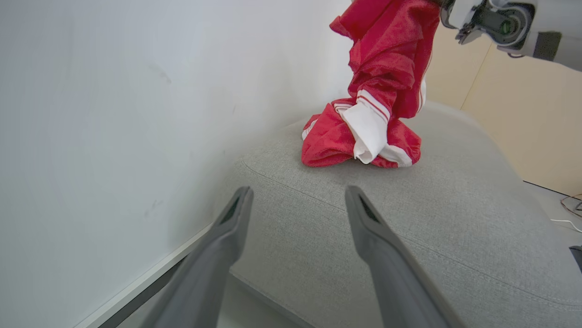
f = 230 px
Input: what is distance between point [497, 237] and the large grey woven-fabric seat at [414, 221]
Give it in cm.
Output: Roughly 10 centimetres in a straight line.
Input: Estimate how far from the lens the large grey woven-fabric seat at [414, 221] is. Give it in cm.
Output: It's roughly 29 centimetres from the lens.
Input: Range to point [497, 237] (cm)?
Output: About 27 centimetres from the camera.
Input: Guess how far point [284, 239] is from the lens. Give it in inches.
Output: That's 13 inches.
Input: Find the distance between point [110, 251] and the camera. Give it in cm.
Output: The camera is 36 centimetres from point [110, 251].
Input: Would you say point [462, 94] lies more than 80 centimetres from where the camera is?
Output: yes
